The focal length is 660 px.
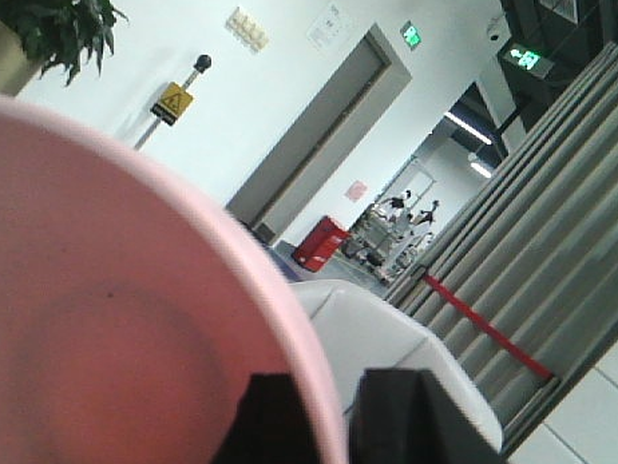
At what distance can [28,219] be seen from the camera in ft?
0.465

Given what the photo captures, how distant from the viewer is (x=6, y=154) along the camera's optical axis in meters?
0.124

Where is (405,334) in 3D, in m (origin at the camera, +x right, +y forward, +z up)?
(0.149, 1.009, -0.159)

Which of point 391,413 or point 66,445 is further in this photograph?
point 66,445

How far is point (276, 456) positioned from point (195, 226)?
0.036m

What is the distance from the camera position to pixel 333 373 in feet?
3.230

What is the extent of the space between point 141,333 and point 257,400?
0.057 m

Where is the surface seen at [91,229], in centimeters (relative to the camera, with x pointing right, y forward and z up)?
(-4.6, 14.2, 0.1)

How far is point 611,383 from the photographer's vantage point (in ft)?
8.890

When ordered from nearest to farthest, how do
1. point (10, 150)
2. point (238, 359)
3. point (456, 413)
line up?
point (456, 413), point (10, 150), point (238, 359)

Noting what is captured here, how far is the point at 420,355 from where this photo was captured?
997 mm

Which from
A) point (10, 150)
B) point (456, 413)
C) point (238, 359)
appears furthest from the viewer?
point (238, 359)

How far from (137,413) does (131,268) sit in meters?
0.037

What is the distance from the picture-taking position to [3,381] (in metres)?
0.158

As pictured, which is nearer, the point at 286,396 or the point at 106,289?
the point at 286,396

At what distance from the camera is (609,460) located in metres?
2.651

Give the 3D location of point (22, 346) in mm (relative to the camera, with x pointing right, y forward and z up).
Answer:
(-68, 158, -27)

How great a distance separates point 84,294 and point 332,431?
82 millimetres

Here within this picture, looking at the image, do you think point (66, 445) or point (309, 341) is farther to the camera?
point (66, 445)

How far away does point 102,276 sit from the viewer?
0.151 m

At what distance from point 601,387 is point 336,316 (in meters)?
2.150

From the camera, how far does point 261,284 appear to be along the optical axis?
97mm

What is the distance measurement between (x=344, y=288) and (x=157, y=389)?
0.883 m
